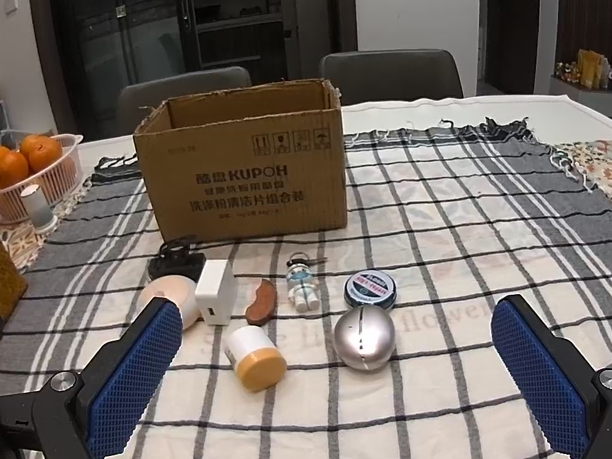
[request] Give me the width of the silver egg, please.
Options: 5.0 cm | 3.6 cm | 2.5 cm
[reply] 5.0 cm
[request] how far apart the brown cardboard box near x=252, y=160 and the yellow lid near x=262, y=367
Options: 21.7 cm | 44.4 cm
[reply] 21.7 cm
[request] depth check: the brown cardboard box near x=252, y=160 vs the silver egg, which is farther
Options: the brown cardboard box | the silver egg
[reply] the brown cardboard box
